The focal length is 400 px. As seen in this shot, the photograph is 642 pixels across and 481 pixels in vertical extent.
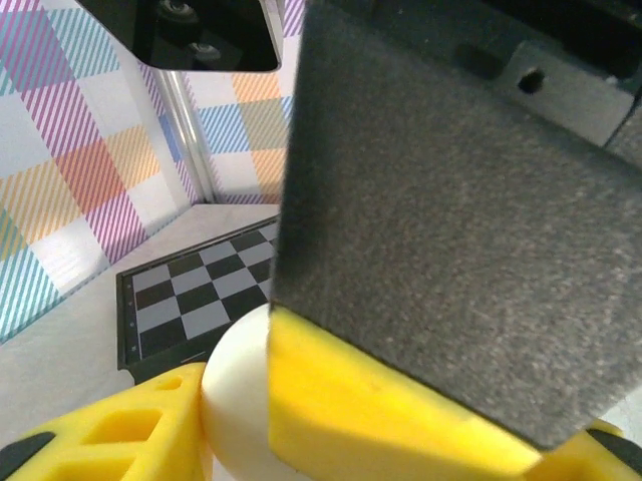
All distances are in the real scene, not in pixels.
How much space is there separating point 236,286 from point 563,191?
15.13 inches

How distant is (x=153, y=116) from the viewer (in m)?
0.703

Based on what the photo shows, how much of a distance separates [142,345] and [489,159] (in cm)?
36.7

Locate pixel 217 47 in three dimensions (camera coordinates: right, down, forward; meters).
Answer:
(-0.028, -0.055, 0.110)

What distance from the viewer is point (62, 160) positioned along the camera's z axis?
1.811ft

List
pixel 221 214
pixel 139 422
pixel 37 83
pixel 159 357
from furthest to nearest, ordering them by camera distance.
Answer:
pixel 221 214 → pixel 37 83 → pixel 159 357 → pixel 139 422

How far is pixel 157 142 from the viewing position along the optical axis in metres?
0.711

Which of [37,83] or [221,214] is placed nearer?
[37,83]

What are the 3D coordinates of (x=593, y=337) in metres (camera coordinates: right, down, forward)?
(0.029, 0.010, 0.041)

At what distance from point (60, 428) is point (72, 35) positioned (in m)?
0.672

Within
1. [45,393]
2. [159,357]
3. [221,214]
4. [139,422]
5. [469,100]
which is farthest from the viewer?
[221,214]

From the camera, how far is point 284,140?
2.322 ft

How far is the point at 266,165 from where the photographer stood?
0.748m

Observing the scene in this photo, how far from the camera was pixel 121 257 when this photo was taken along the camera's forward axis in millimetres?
644

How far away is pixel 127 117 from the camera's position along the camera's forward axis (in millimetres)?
651

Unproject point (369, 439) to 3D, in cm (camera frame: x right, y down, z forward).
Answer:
(0.7, 2.6, 5.1)

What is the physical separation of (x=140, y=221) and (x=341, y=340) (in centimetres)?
70.5

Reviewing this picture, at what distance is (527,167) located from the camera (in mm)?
38

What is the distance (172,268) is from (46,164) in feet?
0.821

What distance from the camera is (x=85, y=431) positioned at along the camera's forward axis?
0.061m

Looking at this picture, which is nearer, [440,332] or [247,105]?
[440,332]

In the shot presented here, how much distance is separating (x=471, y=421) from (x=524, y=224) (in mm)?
22
